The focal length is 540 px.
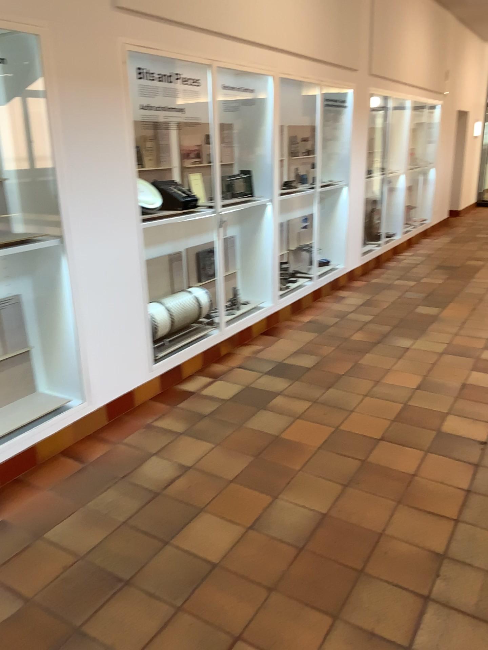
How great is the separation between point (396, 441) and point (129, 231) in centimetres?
198

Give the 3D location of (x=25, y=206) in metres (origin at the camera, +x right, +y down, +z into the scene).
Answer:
(-1.20, -0.62, 2.98)

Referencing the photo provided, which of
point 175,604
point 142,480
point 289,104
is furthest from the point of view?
point 289,104

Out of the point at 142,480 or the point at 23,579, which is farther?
the point at 142,480

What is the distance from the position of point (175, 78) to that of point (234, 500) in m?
3.05

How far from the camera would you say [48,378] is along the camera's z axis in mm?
3301

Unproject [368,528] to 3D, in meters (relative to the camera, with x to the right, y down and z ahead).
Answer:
(0.54, 0.91, 2.33)

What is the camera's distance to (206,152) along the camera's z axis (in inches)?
172

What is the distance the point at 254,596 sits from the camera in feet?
6.56

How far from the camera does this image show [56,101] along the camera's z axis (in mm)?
2689

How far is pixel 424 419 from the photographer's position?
10.6 feet

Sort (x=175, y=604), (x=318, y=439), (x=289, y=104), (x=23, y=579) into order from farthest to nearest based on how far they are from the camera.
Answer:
(x=289, y=104) → (x=318, y=439) → (x=23, y=579) → (x=175, y=604)

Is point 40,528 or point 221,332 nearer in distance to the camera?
point 40,528

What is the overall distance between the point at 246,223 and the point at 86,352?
2292 mm

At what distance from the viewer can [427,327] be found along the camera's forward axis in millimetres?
4777

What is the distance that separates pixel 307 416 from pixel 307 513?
36.1 inches

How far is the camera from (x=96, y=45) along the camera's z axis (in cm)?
285

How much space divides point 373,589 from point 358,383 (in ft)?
5.99

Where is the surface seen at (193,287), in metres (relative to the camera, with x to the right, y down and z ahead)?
(-0.40, -0.25, 4.39)

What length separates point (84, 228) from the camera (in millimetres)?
2965

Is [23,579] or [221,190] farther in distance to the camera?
[221,190]

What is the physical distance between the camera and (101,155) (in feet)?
9.84

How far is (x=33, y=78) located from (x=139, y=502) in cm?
217
